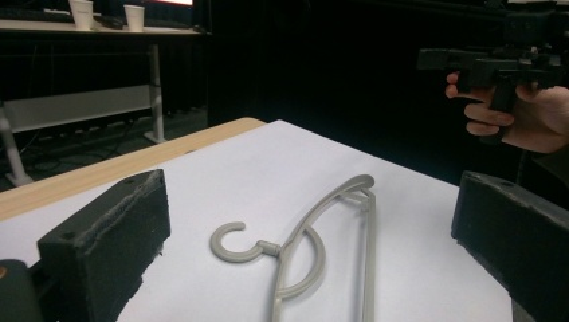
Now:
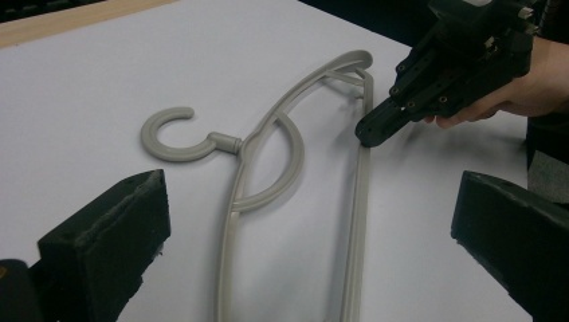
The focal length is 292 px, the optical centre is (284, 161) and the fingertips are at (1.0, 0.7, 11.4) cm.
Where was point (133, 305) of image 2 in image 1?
out of view
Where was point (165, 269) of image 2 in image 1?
out of view
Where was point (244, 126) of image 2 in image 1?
[281, 236]
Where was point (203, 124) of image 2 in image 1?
[252, 234]
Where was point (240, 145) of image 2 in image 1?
[280, 250]
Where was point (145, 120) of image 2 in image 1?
[213, 231]
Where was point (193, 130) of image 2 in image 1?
[246, 239]
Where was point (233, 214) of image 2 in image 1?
[278, 300]
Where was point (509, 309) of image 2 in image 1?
out of view
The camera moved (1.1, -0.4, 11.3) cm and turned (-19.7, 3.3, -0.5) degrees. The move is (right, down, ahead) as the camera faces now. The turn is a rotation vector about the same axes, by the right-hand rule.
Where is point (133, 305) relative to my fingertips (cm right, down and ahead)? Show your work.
In image 1: out of view, so can't triangulate
Depth ≈ 16.2 cm
Right of the camera ≈ -8.5 cm
Down from the camera ≈ 8.1 cm
Offset = (right, down, depth) - fingertips = (-8.5, 8.1, 16.2) - (1.0, 0.7, 11.4) = (-9.5, 7.4, 4.8) cm
Between the fingers? no
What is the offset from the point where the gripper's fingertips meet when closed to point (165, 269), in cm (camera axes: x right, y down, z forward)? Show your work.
In image 1: out of view, so can't triangulate
Depth ≈ 17.8 cm
Right of the camera = (x - centre x) · depth / focal length = (165 - 284) · 17.8 / 292 = -7.3 cm
Down from the camera = (y - centre y) · depth / focal length = (269 - 161) · 17.8 / 292 = 6.6 cm
Offset = (right, down, depth) - fingertips = (-7.3, 6.6, 17.8) - (1.0, 0.7, 11.4) = (-8.3, 5.9, 6.4) cm
Between the fingers? no
